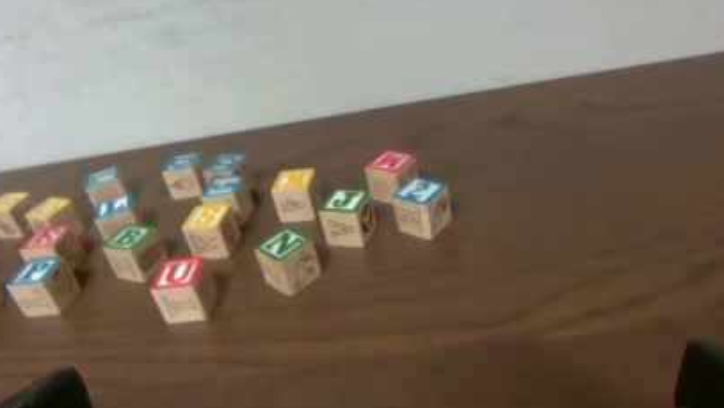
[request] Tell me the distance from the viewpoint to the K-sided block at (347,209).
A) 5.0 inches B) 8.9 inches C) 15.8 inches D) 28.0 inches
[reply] C)
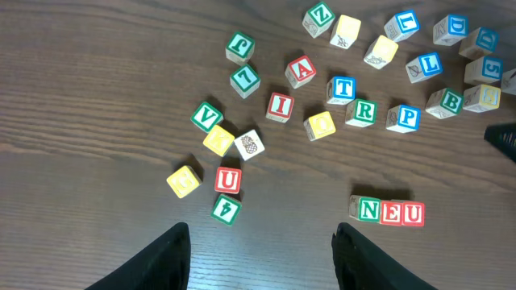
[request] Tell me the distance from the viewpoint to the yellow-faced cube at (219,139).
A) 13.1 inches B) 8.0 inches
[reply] A)
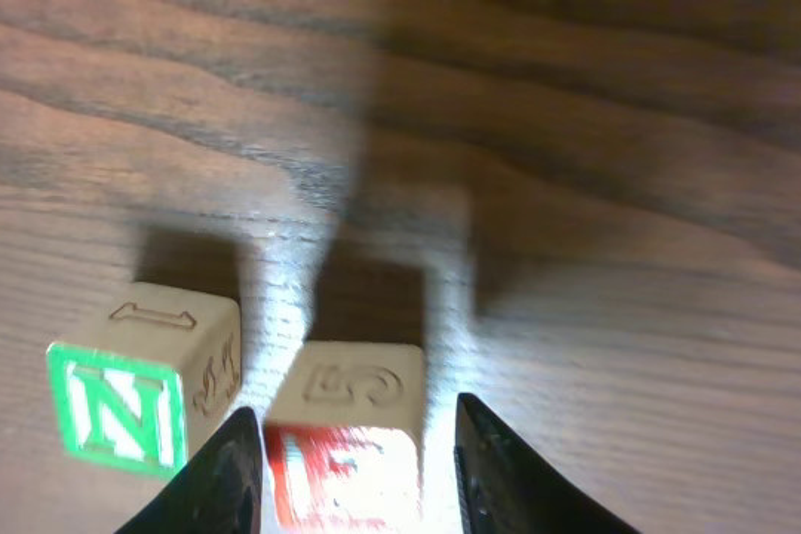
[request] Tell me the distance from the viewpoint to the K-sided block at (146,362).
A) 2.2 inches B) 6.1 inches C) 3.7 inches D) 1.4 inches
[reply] C)
